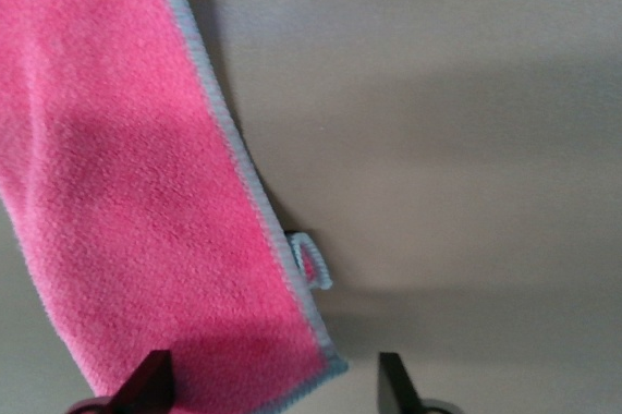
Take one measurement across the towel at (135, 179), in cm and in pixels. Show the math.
Actual size ≈ 9.0 cm
Edge pixels: (15, 231), (240, 136)
Apparent size = √((240 − 15)² + (231 − 136)²) = 244 px
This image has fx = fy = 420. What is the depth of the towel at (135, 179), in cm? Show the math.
Depth = focal length × actual size ÷ apparent size = 420 × 9.0 ÷ 244 = 15.5 cm
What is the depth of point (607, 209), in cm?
14.5
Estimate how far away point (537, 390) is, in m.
0.176
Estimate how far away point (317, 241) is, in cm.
17.0
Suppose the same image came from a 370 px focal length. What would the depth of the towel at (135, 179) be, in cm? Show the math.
Depth = focal length × actual size ÷ apparent size = 370 × 9.0 ÷ 244 = 13.6 cm
